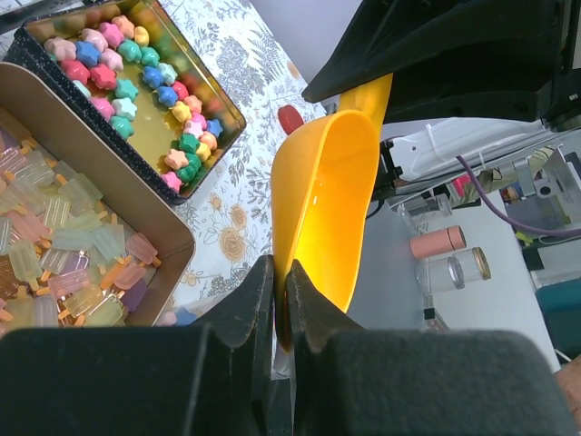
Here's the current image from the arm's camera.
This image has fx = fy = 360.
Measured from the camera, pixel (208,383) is 3 cm away.
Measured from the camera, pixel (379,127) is 19 cm away.
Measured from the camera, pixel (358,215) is 20 cm away.
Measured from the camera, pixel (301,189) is 14 cm away.
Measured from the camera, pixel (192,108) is 41 cm away.
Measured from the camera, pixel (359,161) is 20 cm away.
